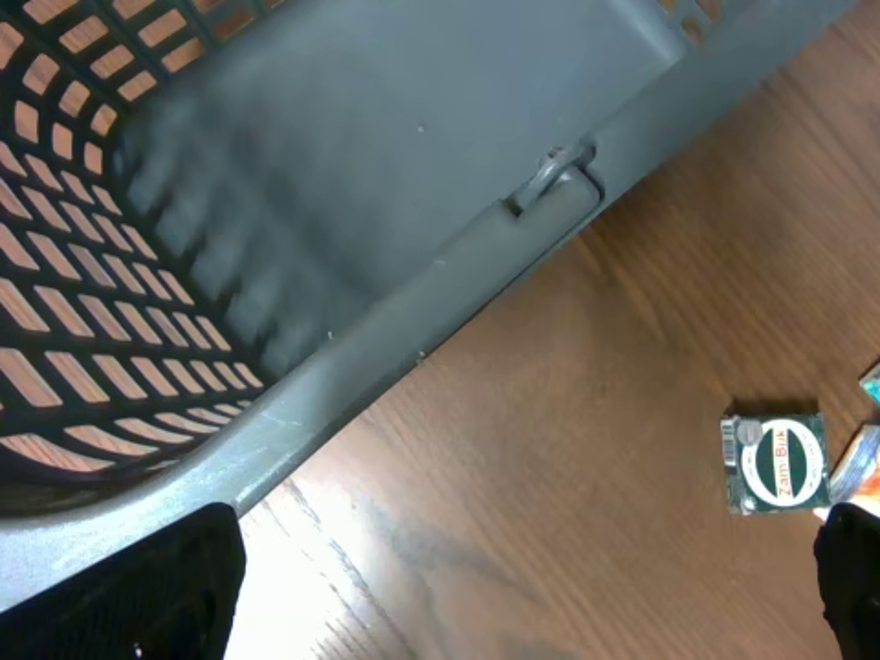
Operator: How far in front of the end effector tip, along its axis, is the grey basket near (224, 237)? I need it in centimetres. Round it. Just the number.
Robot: 29
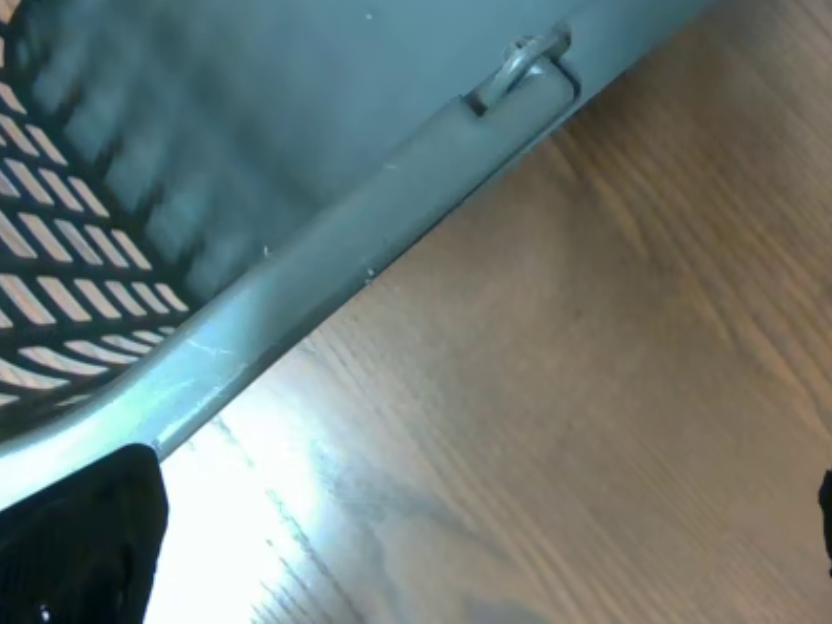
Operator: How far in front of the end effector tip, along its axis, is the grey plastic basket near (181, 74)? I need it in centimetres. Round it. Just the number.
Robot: 32
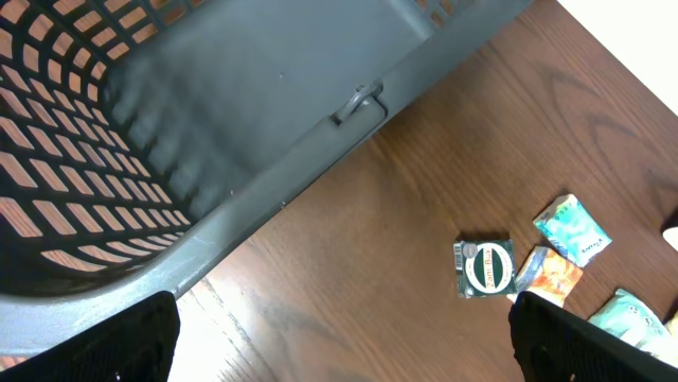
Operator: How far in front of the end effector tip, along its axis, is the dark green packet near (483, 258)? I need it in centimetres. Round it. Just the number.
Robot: 25
